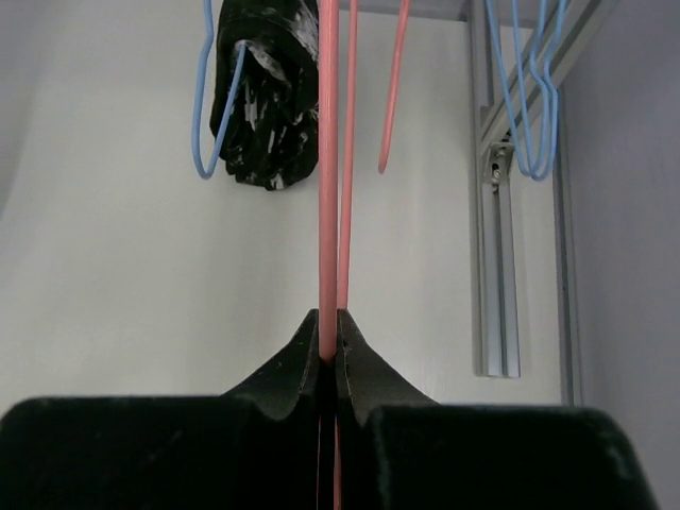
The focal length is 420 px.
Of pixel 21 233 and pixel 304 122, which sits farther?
pixel 21 233

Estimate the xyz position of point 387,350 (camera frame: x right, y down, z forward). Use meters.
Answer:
(0.059, 0.115, 0.521)

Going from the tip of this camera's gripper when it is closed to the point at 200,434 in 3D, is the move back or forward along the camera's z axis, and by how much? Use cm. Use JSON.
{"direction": "back", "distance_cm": 11.7}

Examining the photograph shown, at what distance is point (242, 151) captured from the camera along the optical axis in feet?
1.482

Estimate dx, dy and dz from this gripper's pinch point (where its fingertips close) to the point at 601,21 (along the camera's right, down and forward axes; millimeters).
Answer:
(229, -224, 205)

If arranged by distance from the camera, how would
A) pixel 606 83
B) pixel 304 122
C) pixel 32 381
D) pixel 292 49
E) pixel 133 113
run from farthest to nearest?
1. pixel 133 113
2. pixel 606 83
3. pixel 32 381
4. pixel 304 122
5. pixel 292 49

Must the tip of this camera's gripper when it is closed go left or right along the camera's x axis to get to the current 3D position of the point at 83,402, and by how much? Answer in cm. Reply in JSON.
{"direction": "left", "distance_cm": 1.7}

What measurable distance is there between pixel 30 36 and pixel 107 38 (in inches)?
4.90

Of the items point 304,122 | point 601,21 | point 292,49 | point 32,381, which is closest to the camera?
point 292,49

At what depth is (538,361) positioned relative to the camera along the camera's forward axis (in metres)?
0.515

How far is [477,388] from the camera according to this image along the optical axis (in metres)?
0.508

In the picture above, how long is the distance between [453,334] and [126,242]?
17.68 inches

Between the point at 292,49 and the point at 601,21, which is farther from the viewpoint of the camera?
the point at 601,21

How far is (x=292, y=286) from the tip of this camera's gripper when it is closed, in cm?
40.1

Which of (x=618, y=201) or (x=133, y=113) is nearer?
(x=618, y=201)

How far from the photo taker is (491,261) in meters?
0.523

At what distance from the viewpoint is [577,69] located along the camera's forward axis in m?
0.636

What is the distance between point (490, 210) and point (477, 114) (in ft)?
0.491

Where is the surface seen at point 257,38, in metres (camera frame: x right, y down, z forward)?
(-0.058, -0.156, 0.293)

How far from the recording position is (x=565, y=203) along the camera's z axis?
0.588 m

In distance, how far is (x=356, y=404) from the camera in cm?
6.9

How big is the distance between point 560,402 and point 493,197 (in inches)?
10.62

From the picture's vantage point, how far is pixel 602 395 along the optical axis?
494 mm

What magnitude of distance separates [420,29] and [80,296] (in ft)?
2.131

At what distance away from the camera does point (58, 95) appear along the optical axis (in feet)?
2.075

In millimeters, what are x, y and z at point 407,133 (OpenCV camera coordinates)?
(100, -186, 616)

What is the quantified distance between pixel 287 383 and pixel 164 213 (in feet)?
1.812
